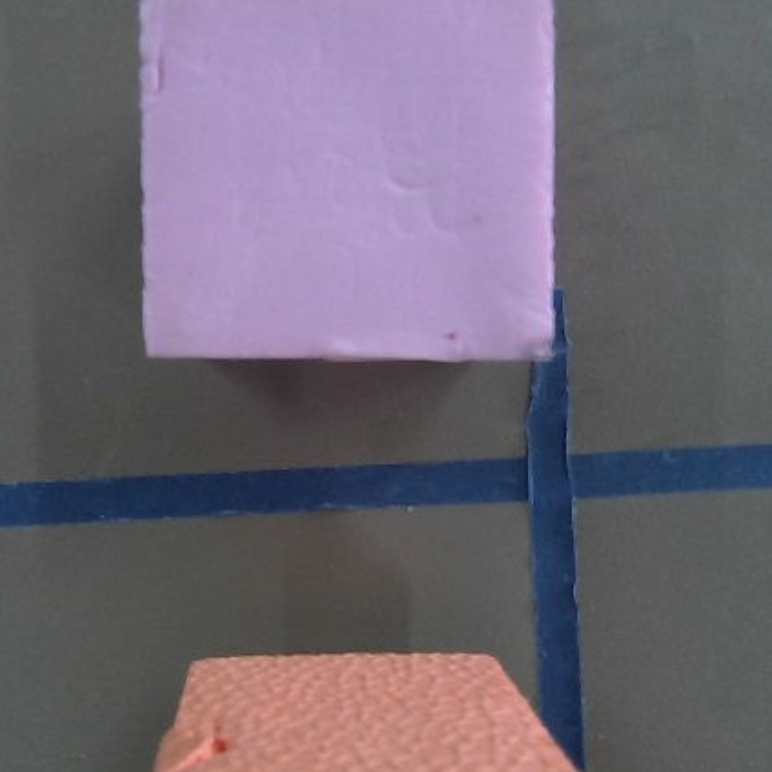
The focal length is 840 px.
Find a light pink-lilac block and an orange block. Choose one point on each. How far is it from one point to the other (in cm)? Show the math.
Light pink-lilac block: pixel (350, 162), depth ≈ 12.7 cm
Orange block: pixel (366, 734), depth ≈ 12.5 cm
Gap across the image ≈ 8.5 cm
Depth gap = 12.7 − 12.5 = 0.2 cm
Straight-line distance = √(gap across the image² + depth gap²) = √(8.5² + 0.2²) = 8.5 cm
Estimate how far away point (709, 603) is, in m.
0.19
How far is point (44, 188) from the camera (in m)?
0.19
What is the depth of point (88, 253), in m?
0.19
